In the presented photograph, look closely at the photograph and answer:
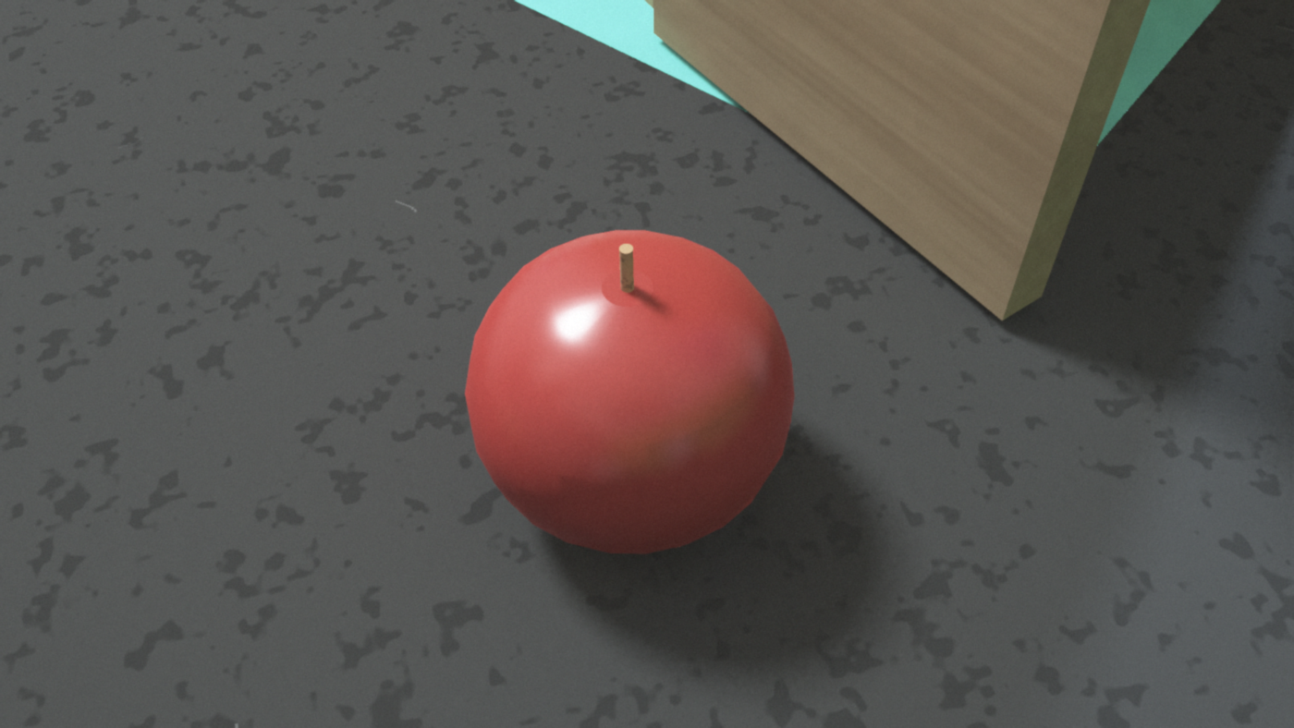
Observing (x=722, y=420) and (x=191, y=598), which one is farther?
(x=191, y=598)

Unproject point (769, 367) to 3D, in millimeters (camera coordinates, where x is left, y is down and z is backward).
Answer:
(-23, 1, -222)

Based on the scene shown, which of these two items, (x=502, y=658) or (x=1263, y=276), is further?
(x=1263, y=276)

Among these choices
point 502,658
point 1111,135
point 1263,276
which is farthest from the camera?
point 1111,135

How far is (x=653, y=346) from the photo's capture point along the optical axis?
0.691 ft

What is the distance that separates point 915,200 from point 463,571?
145mm

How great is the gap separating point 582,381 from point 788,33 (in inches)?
5.60

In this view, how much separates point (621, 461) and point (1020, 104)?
11.9 centimetres

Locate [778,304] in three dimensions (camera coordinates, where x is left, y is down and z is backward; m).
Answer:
(-0.033, -0.015, -0.298)

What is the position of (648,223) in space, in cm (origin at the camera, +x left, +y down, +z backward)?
(0.0, -3.8, -31.7)

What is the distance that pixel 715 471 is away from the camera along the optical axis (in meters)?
0.216

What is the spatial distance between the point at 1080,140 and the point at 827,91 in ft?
0.247

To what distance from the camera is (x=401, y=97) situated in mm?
353

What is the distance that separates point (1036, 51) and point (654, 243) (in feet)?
0.293

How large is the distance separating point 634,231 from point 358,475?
0.285ft

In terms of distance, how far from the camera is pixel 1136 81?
1.164 ft

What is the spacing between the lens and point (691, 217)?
319 millimetres

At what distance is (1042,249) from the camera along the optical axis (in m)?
0.276

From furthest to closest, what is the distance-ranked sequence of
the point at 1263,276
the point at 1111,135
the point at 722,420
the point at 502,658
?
the point at 1111,135
the point at 1263,276
the point at 502,658
the point at 722,420

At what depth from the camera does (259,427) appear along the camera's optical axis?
27.4 centimetres

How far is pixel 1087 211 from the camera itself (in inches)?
12.56

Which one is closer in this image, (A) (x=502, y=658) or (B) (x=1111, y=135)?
(A) (x=502, y=658)

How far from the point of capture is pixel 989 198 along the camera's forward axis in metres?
0.273
